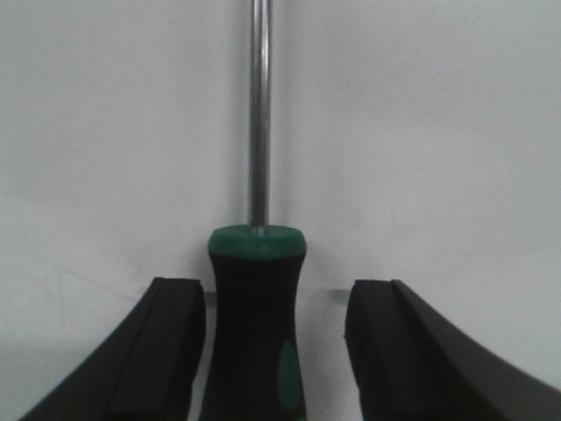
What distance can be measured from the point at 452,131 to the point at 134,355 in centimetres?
10.4

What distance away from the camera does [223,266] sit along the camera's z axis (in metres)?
0.117

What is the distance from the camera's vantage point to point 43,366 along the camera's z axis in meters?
0.134

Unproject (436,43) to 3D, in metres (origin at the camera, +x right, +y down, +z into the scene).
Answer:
(0.045, -0.044, 0.126)

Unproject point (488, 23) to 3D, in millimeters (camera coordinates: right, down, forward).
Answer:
(60, -50, 126)

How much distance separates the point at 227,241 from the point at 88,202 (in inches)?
1.75

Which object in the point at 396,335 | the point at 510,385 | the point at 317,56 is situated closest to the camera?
the point at 510,385

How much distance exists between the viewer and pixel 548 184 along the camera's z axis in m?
0.132

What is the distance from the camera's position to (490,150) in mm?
130

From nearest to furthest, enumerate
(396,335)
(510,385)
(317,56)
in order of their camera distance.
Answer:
1. (510,385)
2. (396,335)
3. (317,56)

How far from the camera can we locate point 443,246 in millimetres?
134

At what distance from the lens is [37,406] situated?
2.69 inches

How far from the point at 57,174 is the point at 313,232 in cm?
7.7

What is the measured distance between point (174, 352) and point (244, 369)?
0.038m

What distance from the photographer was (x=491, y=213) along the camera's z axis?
13.3 cm

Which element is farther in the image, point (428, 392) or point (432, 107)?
point (432, 107)

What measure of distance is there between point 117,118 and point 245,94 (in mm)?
37

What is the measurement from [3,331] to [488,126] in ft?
0.519

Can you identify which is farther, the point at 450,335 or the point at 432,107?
the point at 432,107

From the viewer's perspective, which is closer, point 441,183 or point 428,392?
point 428,392

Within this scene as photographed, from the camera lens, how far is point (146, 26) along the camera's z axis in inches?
4.77

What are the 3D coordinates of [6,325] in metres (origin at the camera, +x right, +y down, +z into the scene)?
(-0.083, 0.039, 0.132)

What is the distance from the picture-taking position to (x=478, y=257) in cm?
13.4
